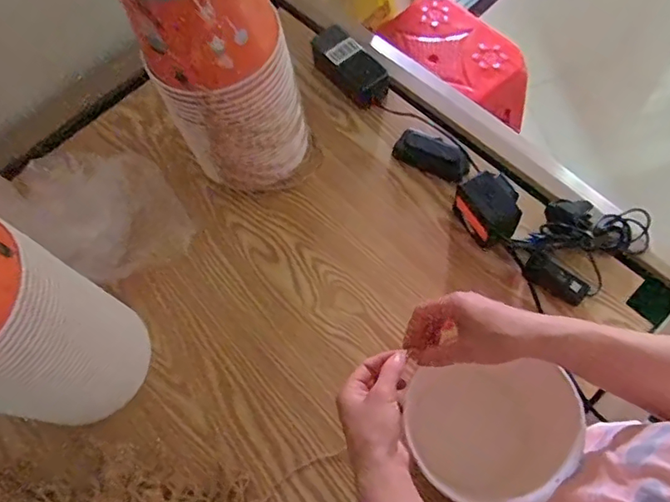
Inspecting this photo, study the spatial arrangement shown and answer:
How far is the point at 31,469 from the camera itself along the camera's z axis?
60.6 centimetres

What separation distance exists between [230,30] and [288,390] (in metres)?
0.405

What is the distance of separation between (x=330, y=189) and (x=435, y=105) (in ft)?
0.685

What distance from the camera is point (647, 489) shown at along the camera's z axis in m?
0.318

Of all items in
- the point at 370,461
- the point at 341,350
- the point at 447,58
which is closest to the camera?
the point at 370,461

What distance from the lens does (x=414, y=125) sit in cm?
75.1

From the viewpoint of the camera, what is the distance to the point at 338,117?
0.788 m

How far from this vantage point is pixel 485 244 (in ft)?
2.243

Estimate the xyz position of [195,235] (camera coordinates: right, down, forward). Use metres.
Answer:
(-0.190, -0.021, 0.713)

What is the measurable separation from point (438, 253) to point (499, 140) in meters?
0.203

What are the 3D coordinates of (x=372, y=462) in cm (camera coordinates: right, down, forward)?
(3.1, 17.1, 41.3)

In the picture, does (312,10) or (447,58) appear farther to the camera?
(447,58)

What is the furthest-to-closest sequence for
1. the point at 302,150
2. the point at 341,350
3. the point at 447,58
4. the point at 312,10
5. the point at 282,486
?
the point at 447,58 → the point at 312,10 → the point at 302,150 → the point at 341,350 → the point at 282,486

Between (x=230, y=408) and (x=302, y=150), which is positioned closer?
(x=230, y=408)

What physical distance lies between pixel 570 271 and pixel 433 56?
611mm

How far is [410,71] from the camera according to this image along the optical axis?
835mm

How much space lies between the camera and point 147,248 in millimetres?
699

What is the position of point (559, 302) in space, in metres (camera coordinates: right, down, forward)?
(0.280, 0.065, 0.643)

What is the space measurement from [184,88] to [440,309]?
1.180 ft

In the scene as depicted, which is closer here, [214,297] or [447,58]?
[214,297]

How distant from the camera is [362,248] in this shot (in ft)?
2.321

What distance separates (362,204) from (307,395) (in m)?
0.274

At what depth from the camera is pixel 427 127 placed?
74.6 centimetres
